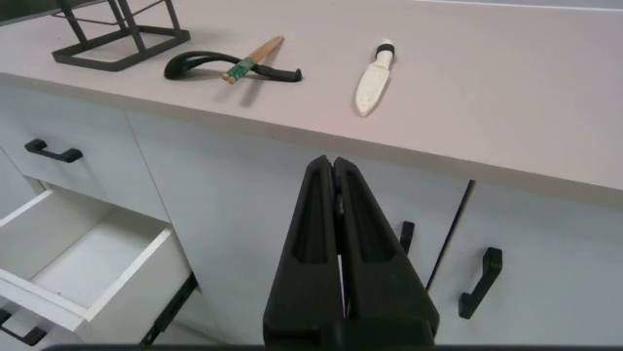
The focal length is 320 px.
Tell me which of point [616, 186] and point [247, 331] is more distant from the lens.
point [247, 331]

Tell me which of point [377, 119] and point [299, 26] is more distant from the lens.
point [299, 26]

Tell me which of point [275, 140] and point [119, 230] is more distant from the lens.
point [119, 230]

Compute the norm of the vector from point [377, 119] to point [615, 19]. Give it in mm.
~639 millimetres

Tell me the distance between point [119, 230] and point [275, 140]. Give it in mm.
~602 millimetres

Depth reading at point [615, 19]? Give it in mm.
~592 millimetres

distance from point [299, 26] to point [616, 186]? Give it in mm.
~498 millimetres

